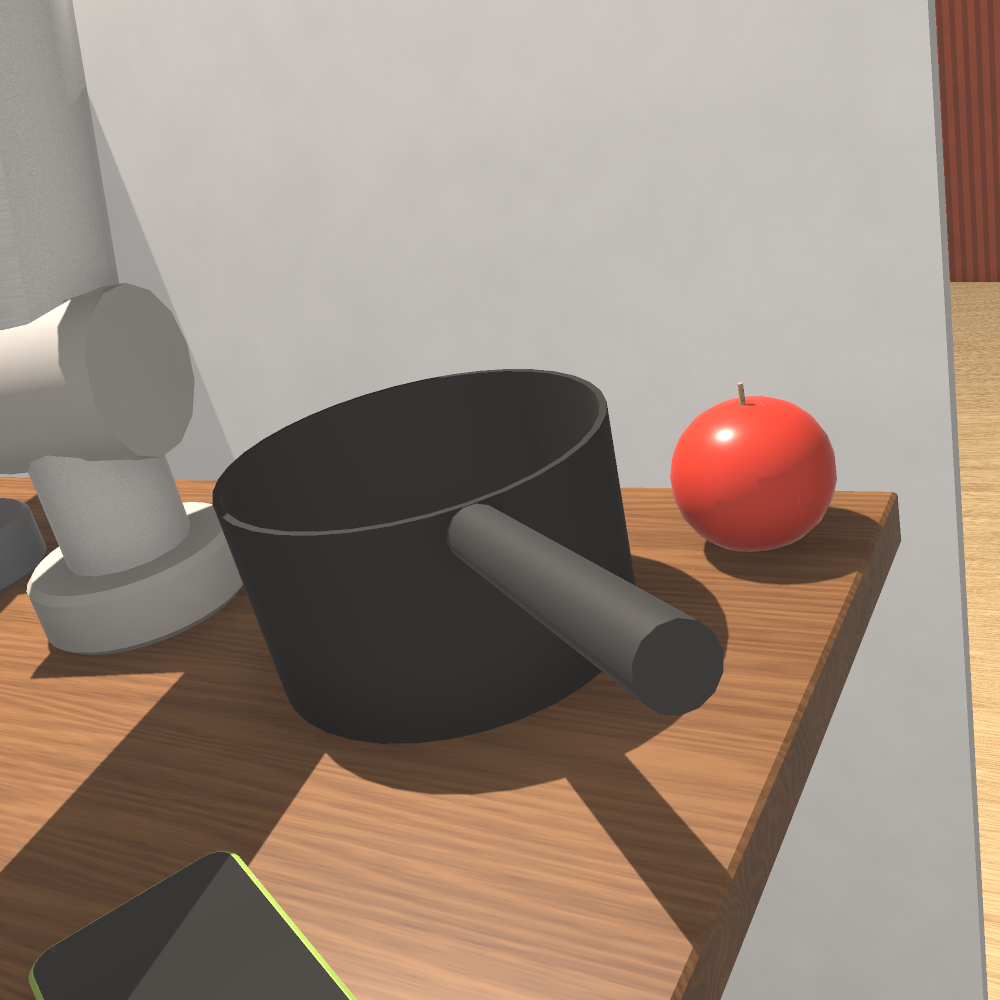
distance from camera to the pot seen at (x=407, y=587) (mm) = 403
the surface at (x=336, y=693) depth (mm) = 436
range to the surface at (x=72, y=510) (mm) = 551
